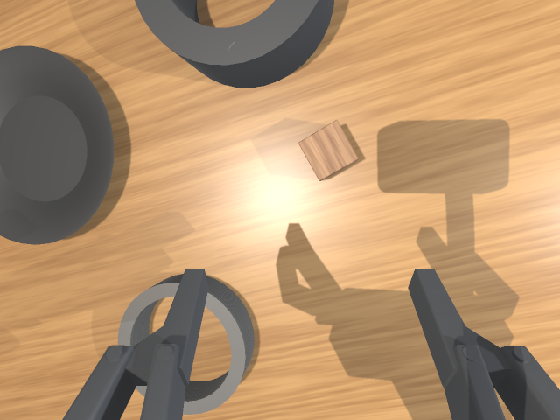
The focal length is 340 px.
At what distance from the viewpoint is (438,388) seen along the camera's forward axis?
0.23 m

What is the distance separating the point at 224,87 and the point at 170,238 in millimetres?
118

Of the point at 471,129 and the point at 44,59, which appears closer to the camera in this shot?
the point at 471,129

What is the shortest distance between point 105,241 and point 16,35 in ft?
0.58

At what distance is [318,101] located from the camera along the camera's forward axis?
0.23 meters

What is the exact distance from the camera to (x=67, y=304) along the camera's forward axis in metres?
0.28

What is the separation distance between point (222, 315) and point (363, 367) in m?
0.11

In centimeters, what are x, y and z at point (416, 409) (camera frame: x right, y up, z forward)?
(9.4, -13.9, 23.4)

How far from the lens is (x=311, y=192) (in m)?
0.23

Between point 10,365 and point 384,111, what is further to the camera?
point 10,365

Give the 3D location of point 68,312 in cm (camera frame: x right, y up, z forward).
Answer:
(-17.4, -8.5, 27.9)

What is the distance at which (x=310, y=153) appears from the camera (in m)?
0.20

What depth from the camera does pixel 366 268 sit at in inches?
9.12

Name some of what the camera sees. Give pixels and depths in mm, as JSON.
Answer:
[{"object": "block", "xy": [328, 150], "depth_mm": 203}, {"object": "plate", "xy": [50, 146], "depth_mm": 263}]

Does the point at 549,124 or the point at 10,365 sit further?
the point at 10,365

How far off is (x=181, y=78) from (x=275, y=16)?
9.3 cm

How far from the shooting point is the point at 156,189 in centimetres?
25.5

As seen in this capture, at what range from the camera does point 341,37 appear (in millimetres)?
221
